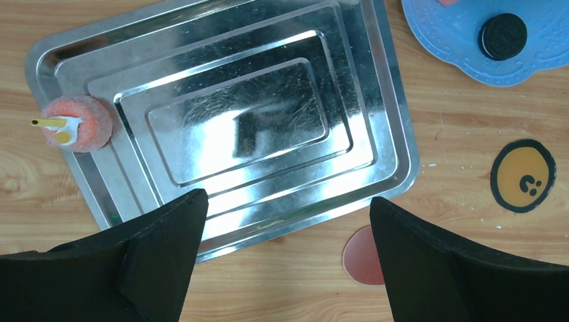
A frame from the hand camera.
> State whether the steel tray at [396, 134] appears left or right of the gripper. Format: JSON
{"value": "right"}
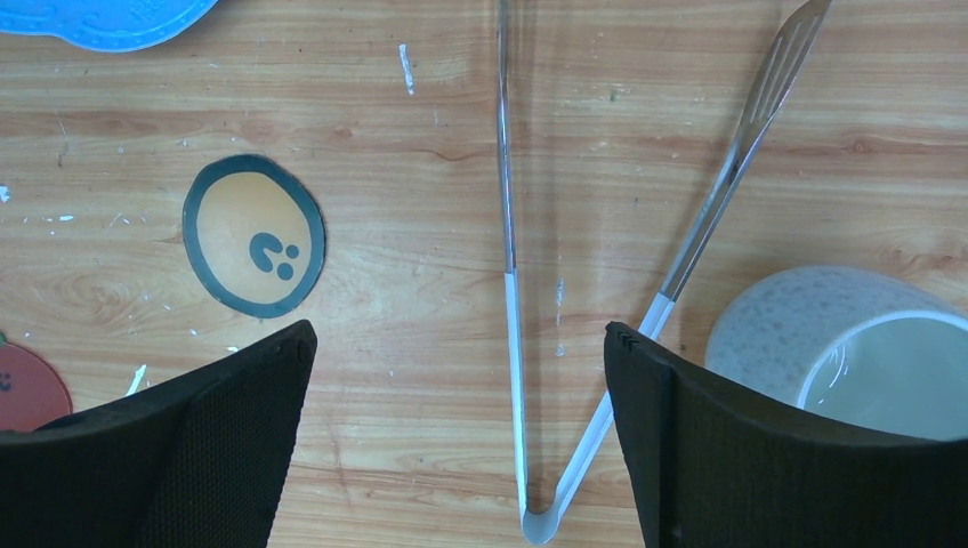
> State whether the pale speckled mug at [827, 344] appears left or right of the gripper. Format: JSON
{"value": "right"}
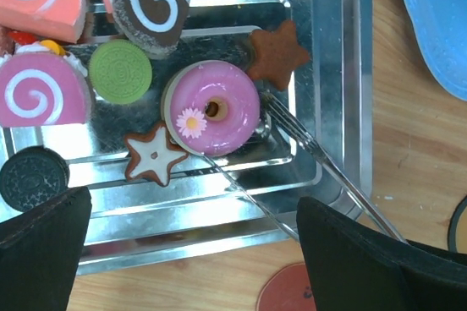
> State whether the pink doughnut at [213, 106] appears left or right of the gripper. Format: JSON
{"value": "right"}
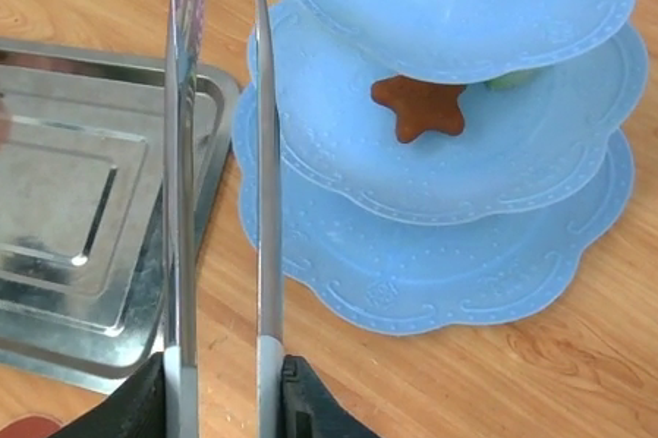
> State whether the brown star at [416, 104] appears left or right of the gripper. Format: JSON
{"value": "right"}
